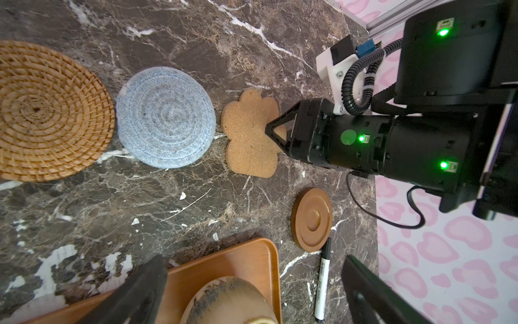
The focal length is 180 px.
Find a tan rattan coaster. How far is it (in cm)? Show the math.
Pixel: (56, 112)
Edges: (57, 51), (57, 178)
Span in pixels = 178 − 51 = 127 px
Actual span ≈ 10.4 cm
Distance from the camera = focal length × actual span / span in pixels = 180 × 10.4 / 127 = 14.7 cm
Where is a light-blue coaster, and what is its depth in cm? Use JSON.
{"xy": [164, 109], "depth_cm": 20.4}
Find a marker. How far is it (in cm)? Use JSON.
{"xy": [326, 249], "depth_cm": 35.9}
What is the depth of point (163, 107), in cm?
20.4
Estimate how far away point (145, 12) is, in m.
0.201
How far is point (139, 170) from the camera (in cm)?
19.5
